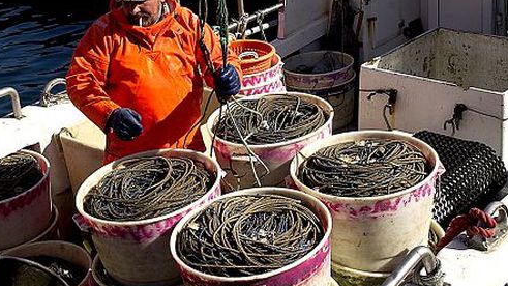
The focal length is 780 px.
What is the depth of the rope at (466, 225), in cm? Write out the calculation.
Edges: (436, 244), (494, 230)
Real size: about 31.1 cm
Size in pixels = sqrt((494 - 436)^2 + (244 - 230)^2) = 60 px
Depth = focal length * real size / size in pixels = 780 * 31.1 / 60 = 404.3 cm
